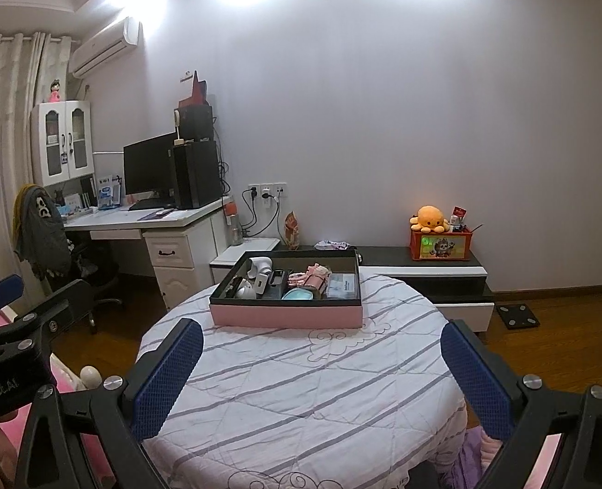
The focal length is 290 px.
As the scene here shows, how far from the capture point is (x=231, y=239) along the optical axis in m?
1.75

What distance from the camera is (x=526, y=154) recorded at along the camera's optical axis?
125.8 cm

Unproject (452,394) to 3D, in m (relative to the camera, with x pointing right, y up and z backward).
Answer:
(0.200, -0.204, -0.305)

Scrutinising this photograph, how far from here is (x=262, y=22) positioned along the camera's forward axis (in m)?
1.36

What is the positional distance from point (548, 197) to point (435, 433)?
5.999ft

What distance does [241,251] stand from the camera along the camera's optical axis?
5.401 feet

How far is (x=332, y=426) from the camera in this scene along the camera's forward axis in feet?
0.95

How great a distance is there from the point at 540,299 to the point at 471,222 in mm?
869

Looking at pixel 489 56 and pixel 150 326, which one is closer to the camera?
pixel 489 56

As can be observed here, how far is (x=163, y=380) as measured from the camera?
3.17 inches

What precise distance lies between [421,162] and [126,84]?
2254 millimetres

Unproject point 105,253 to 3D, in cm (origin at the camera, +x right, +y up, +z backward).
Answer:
(-145.6, -7.2, -174.9)

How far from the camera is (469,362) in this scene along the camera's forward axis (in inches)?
3.18

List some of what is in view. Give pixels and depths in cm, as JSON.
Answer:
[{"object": "striped white cloth", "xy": [298, 392], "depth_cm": 35.3}, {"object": "orange plush", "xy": [429, 219], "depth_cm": 135.5}, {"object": "low black-and-white cabinet", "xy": [422, 269], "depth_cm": 132.4}]

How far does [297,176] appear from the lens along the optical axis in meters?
1.65

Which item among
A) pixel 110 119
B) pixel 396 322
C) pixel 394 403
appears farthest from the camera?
pixel 110 119

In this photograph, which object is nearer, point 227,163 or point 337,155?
point 337,155

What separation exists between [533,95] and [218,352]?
200.7 cm
